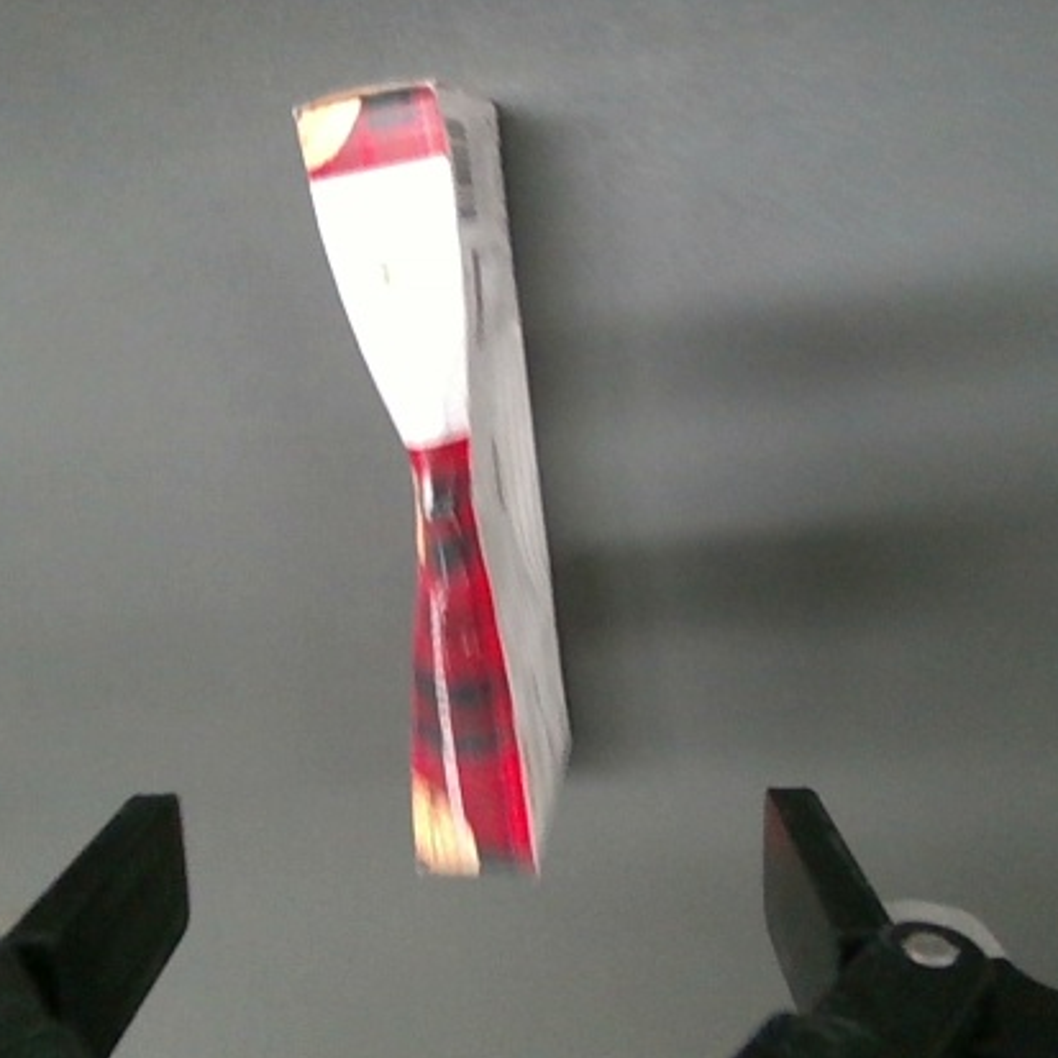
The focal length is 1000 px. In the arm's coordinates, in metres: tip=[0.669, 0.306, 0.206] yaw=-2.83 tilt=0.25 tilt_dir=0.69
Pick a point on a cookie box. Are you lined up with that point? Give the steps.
Cookie box: at (457, 516)
Going straight down, the gripper lands at: (639, 476)
Error right in the picture ≈ -0.042 m
Error up in the picture ≈ 0.008 m (measured parallel to the ground, though from here the point appears below the landing spot)
Picture right, in the arm's axes = (cos(yaw), sin(yaw)) = (cos(-2.83), sin(-2.83)) = (-0.952, -0.307)
Picture up, in the arm's axes = (-sin(yaw), cos(yaw)) = (0.307, -0.952)
Move = error right * picture right + error up * picture up = -0.042 * (-0.952, -0.307) + 0.008 * (0.307, -0.952) = (0.042, 0.005) m
Target = tip + move = (0.669, 0.306) + (0.042, 0.005) = (0.711, 0.311) m
Distance to move = sqrt(0.042^2 + 0.005^2) = 0.042 m
Lined up (within 0.02 m)? 0.042 >= 0.02, so no
